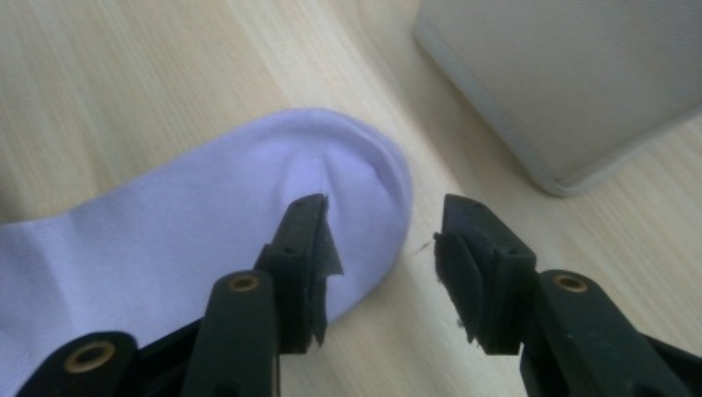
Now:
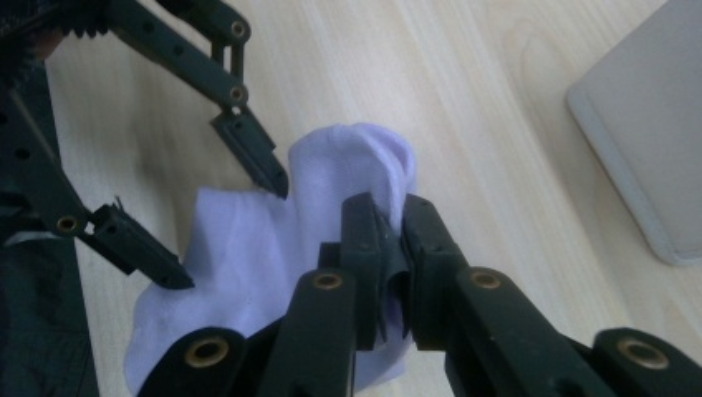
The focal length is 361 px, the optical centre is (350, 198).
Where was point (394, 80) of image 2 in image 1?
[208, 56]
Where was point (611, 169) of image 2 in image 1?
[474, 100]
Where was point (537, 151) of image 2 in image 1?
[387, 99]
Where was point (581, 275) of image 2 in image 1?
hidden
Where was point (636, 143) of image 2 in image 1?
[482, 61]
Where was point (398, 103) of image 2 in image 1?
[215, 82]
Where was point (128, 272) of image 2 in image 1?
moved
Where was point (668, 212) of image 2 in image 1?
[534, 135]
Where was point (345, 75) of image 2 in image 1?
[150, 64]
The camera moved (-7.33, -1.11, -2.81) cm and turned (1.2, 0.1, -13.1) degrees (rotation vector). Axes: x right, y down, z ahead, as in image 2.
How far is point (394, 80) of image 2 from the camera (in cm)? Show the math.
In image 1: (208, 56)
Lens distortion: small
Corrected for the turn = (208, 56) rotated by (-1.2, -0.1, 13.1) degrees = (243, 36)
Disparity in x = 243 - 394 = -151 px
Pixels from centre = 243 - 350 = -107 px
Depth = (focal length * move right - pixels from centre * move ahead) / disparity = (361 * (-7.33) - (-107) * (-2.81)) / (-151) = (-2646.13 - 300.67) / (-151) = -2946.8 / (-151) = 19.5 cm
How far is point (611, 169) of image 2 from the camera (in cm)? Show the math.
In image 1: (474, 100)
Lens distortion: small
Corrected for the turn = (474, 100) rotated by (-1.2, -0.1, 13.1) degrees = (491, 138)
Disparity in x = 491 - 611 = -120 px
Pixels from centre = 491 - 350 = 141 px
Depth = (focal length * move right - pixels from centre * move ahead) / disparity = (361 * (-7.33) - 141 * (-2.81)) / (-120) = (-2646.13 - (-396.21)) / (-120) = -2249.92 / (-120) = 18.7 cm
